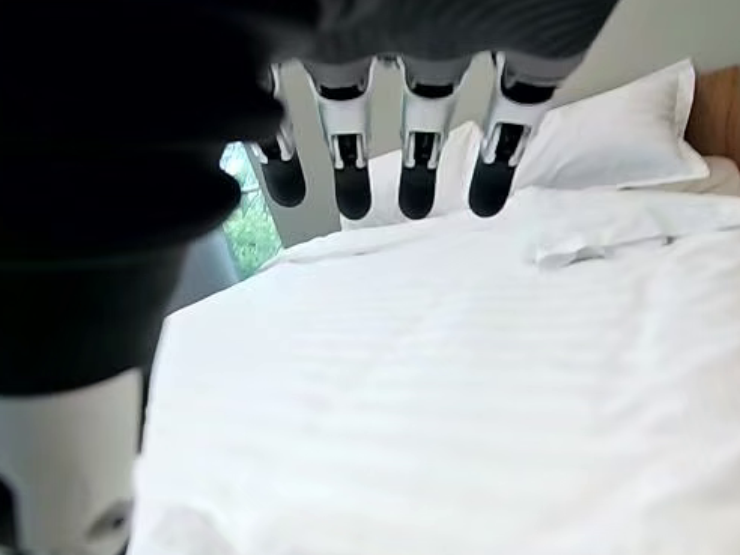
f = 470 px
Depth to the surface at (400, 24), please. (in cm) Roughly 7.7 cm from the viewpoint.
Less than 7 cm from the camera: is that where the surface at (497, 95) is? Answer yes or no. No.
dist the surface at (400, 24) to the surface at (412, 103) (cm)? Best guess: 8.4 cm.
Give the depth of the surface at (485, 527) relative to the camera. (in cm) Roughly 31.1 cm.
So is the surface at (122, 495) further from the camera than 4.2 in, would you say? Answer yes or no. No.
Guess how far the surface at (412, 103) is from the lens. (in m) It's 0.158 m away.
